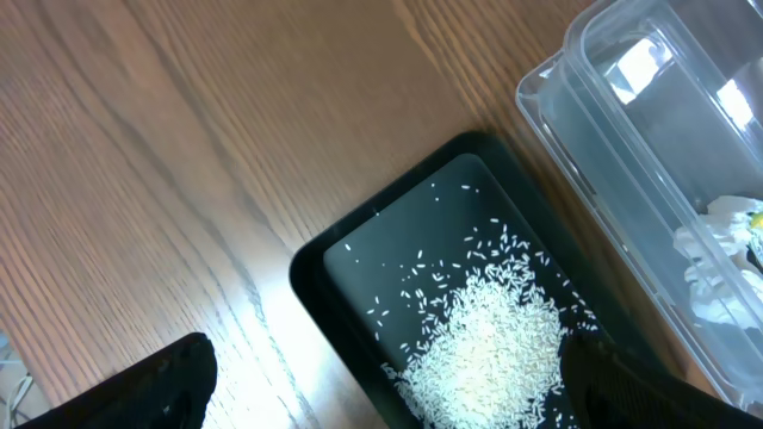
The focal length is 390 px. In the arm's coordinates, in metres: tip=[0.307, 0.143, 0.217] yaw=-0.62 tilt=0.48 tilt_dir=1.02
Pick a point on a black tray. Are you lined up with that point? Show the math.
Black tray: at (420, 216)
Going straight down, the gripper lands at: (392, 263)
Offset right in the picture ≈ 0.024 m
Offset up in the picture ≈ 0.039 m
Picture right, in the arm's axes = (cos(yaw), sin(yaw)) = (cos(-0.62), sin(-0.62)) = (0.814, -0.581)
Picture up, in the arm's axes = (-sin(yaw), cos(yaw)) = (0.581, 0.814)
Move = offset right * picture right + offset up * picture up = 0.024 * (0.814, -0.581) + 0.039 * (0.581, 0.814) = (0.042, 0.018) m
Goal = tip + move = (0.307, 0.143) + (0.042, 0.018) = (0.349, 0.161) m
Distance to move = sqrt(0.042^2 + 0.018^2) = 0.046 m
Lined up (within 0.02 m)? 0.046 >= 0.02, so no
